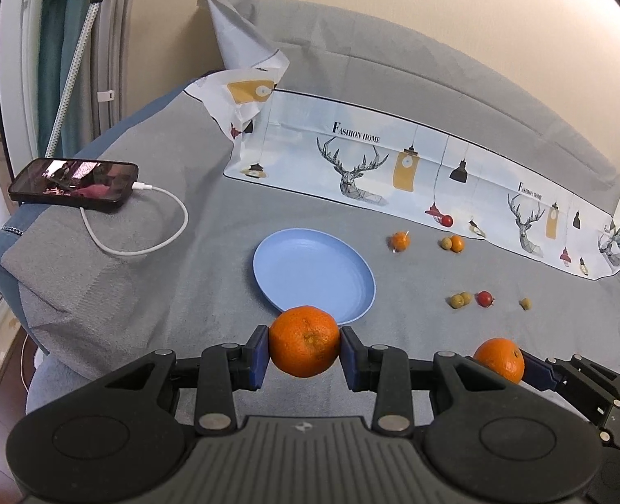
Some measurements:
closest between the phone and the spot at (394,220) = phone
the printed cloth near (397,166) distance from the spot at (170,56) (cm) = 76.8
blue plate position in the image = (315,268)
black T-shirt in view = Nope.
